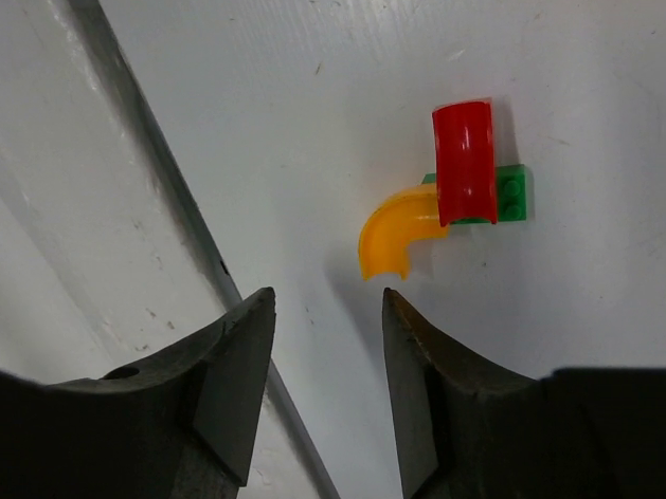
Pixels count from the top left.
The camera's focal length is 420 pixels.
Give me the depth of the point at column 303, row 433. No need to be exact.
=> 0.24 m
How much is the distance from the point at column 480, row 168 to the point at column 201, row 12? No need to be exact.
=> 0.11 m
What's the range from the camera to the point at column 363, row 19? No need to be exact.
=> 0.13 m
Which of these is closer to the viewer: the point at column 201, row 12 or the point at column 581, row 430?
=> The point at column 581, row 430
What's the distance to the point at column 159, row 198 from the camera position? No need to be exact.
=> 0.19 m
Determine whether the point at column 480, row 168 or the point at column 421, row 278 is closer to the camera.
=> The point at column 480, row 168
